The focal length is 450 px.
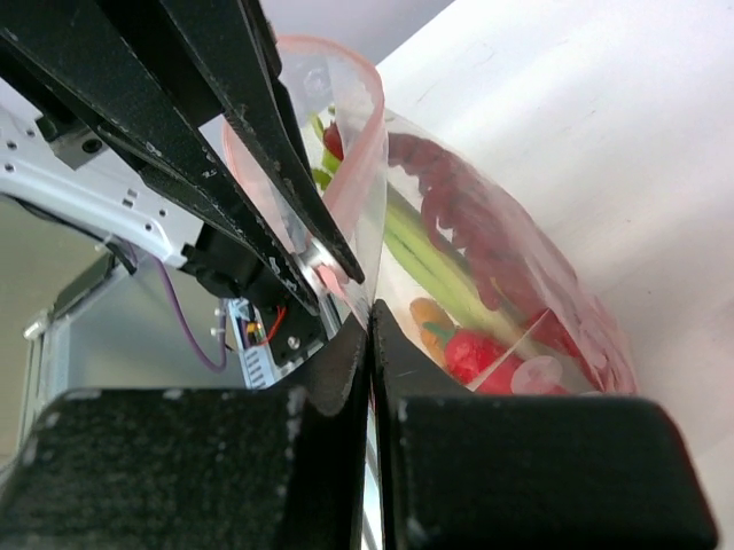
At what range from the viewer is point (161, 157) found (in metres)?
0.111

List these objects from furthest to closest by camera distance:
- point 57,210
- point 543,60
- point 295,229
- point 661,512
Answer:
point 543,60 > point 57,210 > point 295,229 > point 661,512

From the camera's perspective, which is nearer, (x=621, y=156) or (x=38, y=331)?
(x=621, y=156)

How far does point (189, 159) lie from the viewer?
11.2 centimetres

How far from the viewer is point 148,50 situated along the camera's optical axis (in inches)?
4.12

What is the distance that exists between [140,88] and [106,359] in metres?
0.722

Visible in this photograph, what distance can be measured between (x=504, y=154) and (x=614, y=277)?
0.606 feet

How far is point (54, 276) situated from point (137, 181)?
1.992 ft

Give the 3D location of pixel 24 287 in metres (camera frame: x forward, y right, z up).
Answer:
(0.900, -0.706, -0.018)

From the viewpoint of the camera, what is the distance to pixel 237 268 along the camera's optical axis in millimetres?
456

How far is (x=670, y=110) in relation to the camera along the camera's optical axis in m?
0.408

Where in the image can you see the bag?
[539, 285]

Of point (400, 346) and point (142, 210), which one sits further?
point (142, 210)

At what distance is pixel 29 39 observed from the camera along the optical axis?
0.311ft

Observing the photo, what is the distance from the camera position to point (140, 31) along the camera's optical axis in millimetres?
103

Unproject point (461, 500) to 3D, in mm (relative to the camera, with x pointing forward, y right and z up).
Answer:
(34, 7, -17)

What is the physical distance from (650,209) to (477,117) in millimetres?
227

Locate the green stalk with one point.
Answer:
(427, 258)

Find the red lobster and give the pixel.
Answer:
(476, 222)

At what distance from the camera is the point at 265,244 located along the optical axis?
12.5 centimetres
